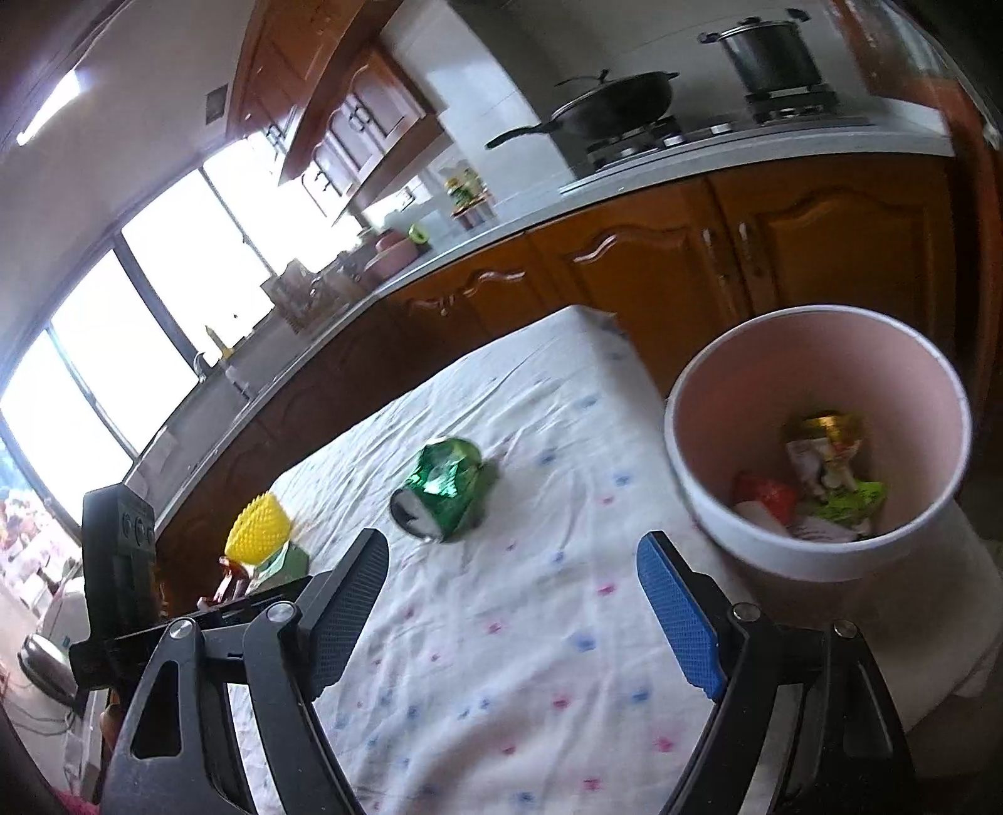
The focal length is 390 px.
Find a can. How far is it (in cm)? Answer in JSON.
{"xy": [433, 504], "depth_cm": 27.3}
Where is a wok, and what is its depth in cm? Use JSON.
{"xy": [614, 108], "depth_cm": 62.8}
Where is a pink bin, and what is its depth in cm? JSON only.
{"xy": [802, 360], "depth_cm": 23.9}
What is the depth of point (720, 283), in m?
0.615
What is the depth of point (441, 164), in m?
1.422
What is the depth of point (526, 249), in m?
0.866
